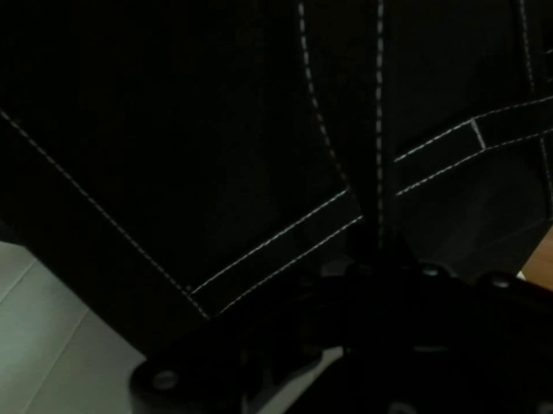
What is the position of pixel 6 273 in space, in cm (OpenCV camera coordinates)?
(-30.3, 7.5, 48.8)

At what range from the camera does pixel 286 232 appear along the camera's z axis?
0.754ft

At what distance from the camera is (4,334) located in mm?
426

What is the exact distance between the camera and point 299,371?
11.9cm

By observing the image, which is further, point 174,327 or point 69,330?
point 69,330

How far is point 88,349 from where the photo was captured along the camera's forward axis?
43.6cm

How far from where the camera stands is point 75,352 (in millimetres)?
430

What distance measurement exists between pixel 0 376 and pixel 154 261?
264 millimetres

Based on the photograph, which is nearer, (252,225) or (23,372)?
(252,225)

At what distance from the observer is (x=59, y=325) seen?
0.45 metres

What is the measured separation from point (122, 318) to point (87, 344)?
222 millimetres

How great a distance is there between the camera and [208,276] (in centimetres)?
24.5

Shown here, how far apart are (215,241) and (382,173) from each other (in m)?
0.12

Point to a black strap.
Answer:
(357, 144)

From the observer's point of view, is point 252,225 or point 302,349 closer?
point 302,349

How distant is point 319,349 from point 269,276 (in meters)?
0.11

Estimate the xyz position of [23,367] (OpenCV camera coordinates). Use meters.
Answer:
(-0.235, 0.150, 0.404)

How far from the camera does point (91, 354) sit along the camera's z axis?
1.420 ft
